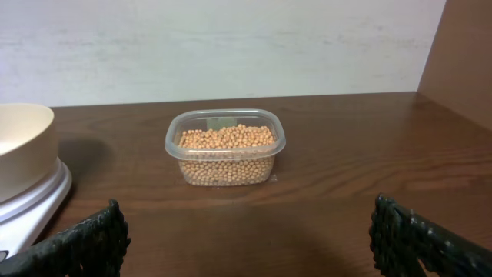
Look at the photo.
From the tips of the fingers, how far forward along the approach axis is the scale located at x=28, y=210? 5.9 in.
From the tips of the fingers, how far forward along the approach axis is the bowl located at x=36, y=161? 6.6 in.
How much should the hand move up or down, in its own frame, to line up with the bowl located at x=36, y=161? Down: 2.7 in.
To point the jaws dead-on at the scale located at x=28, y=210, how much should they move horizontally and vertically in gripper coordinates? Left: 9.8 in; down: 4.8 in.
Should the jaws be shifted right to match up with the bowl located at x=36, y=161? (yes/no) No.
